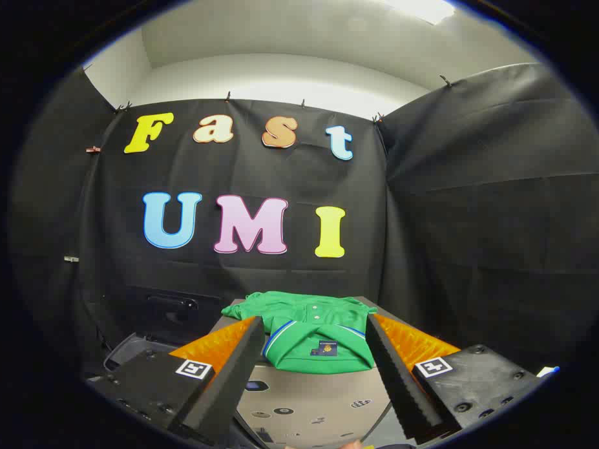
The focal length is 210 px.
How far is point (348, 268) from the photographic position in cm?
108.5

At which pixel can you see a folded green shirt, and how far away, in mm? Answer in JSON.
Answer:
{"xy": [309, 329], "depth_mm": 304}

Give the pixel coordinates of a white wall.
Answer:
[286,61]

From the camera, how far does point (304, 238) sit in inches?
42.56

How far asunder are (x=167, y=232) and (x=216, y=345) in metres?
1.008

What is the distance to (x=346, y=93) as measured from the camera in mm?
1268

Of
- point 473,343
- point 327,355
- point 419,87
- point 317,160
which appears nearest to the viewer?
point 327,355

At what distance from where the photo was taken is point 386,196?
115.3 cm

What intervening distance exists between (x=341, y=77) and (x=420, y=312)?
194.7 centimetres

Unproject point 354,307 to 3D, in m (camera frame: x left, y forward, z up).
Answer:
(-0.125, 0.445, -0.220)

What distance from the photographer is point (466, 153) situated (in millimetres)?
622

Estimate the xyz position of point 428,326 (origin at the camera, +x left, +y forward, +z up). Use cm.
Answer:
(-61.6, 77.8, -57.1)

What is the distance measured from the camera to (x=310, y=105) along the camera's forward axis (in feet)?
3.948

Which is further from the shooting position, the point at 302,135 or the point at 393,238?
the point at 302,135

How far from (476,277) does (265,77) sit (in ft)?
6.038

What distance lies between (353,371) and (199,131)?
4.390ft

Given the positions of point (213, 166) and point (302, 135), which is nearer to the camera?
point (213, 166)

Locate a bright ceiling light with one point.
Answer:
(409,2)

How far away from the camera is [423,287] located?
0.861 m

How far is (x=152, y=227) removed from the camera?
885mm
